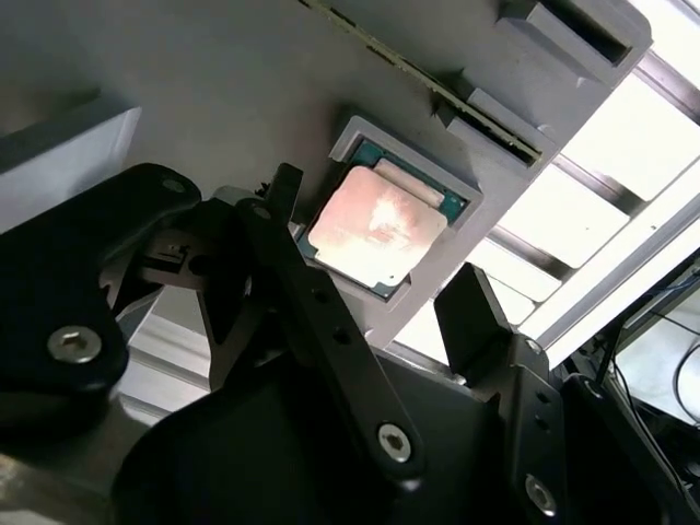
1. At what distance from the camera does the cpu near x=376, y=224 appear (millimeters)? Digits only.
164
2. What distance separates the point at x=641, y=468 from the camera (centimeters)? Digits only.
8.4
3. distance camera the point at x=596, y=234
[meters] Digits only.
0.188
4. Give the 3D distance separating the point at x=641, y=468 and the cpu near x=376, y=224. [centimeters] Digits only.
10.7
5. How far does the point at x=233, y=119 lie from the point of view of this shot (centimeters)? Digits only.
15.9
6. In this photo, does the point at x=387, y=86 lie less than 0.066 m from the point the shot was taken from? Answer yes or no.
No.
